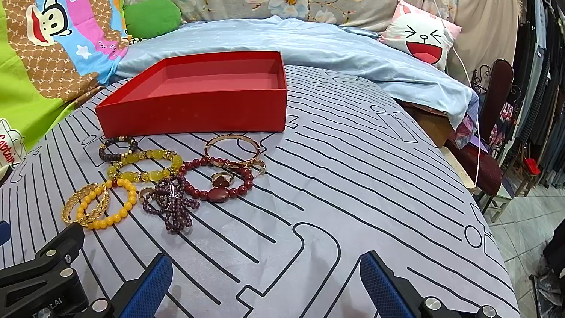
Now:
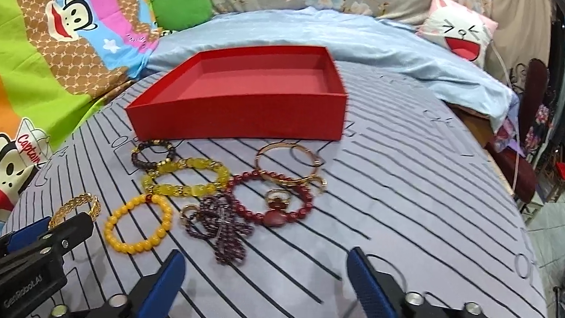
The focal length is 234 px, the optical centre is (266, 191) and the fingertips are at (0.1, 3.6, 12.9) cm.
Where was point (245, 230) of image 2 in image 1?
[193, 205]
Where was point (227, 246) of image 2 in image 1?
[175, 217]
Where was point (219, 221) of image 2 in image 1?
[170, 197]
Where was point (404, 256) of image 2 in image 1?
[339, 225]
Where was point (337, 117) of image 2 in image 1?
[279, 110]
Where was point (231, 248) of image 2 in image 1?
[180, 220]
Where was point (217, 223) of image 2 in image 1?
[168, 199]
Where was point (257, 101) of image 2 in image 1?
[208, 98]
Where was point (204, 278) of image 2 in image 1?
[157, 246]
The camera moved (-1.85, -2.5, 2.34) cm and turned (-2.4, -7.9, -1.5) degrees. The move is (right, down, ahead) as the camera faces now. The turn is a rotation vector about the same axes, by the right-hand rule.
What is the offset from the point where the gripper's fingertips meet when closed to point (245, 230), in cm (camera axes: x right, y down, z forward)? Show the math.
Match in image 1: (193, 205)
Lens distortion: small
With the camera's turn undone = (193, 205) rotated by (2.4, 7.9, 1.5) degrees = (227, 193)
Parallax in y = 193 - 230 = -37 px
Pixels from centre = 193 - 191 = 2 px
Depth = (focal length × move down - pixels from centre × move ahead) / parallax = (234 × (-2.5) - 2 × 2.34) / (-37) = (-585 - 4.68) / (-37) = -589.68 / (-37) = 15.9 cm
Right of the camera = (x - centre x) × depth / focal length = (245 - 266) × 15.9 / 234 = -1.4 cm
Down from the camera = (y - centre y) × depth / focal length = (230 - 191) × 15.9 / 234 = 2.6 cm
Offset = (right, down, depth) - fingertips = (-1.4, 2.6, 15.9) - (0.1, 3.6, 12.9) = (-1.5, -1.0, 3.0) cm
Is that point where the fingertips would close? no
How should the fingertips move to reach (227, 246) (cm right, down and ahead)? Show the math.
Match in image 1: (175, 217)
Lens distortion: small
With the camera's turn undone = (175, 217) rotated by (2.4, 7.9, 1.5) degrees = (210, 204)
Parallax in y = 204 - 246 = -42 px
Pixels from centre = 204 - 191 = 13 px
Depth = (focal length × move down - pixels from centre × move ahead) / parallax = (234 × (-2.5) - 13 × 2.34) / (-42) = (-585 - 30.42) / (-42) = -615.42 / (-42) = 14.7 cm
Right of the camera ≈ -2.6 cm
Down from the camera ≈ 3.6 cm
Offset = (right, down, depth) - fingertips = (-2.6, 3.6, 14.7) - (0.1, 3.6, 12.9) = (-2.7, 0.0, 1.8) cm
Is that point where the fingertips would close? no
